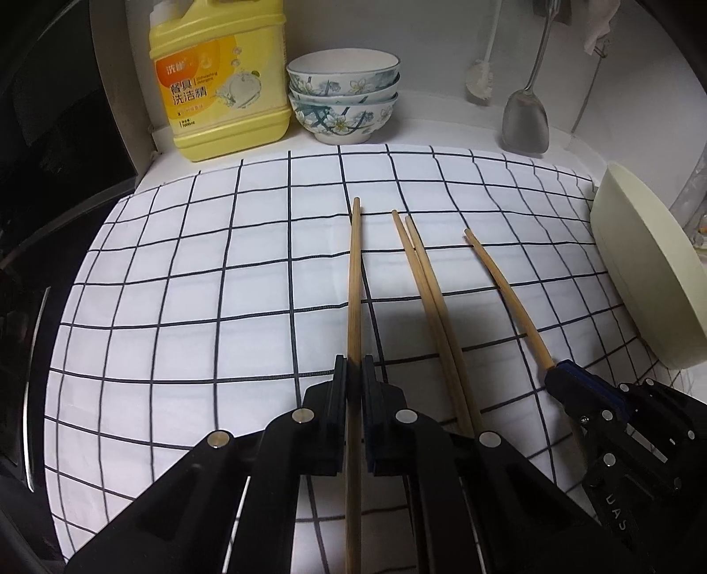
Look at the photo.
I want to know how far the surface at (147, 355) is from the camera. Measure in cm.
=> about 13.4 centimeters
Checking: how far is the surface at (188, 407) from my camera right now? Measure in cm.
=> about 12.2 centimeters
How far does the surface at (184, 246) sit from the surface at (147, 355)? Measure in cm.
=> about 8.9 centimeters
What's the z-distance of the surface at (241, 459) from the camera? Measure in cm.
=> about 6.5 centimeters
